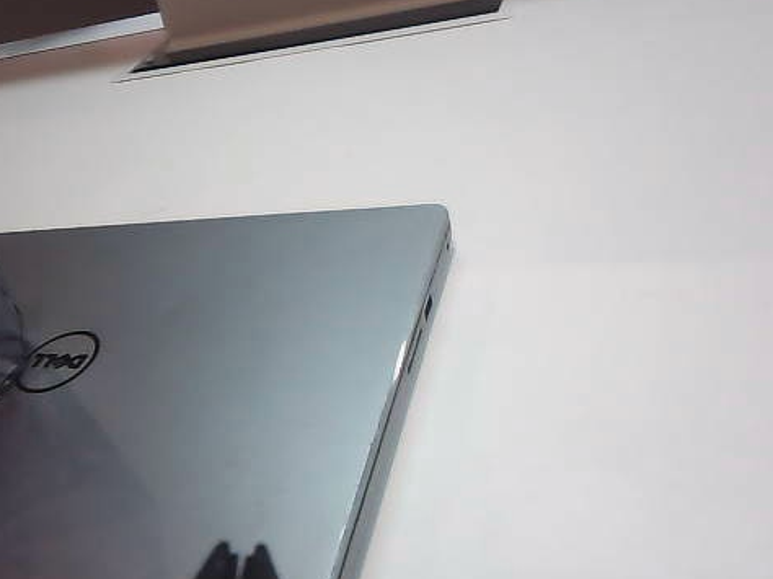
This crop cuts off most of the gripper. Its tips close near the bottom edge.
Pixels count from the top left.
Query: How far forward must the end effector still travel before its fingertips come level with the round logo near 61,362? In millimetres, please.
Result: 203
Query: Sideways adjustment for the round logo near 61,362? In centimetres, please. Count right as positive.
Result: -10.9
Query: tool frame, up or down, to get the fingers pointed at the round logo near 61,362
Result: down
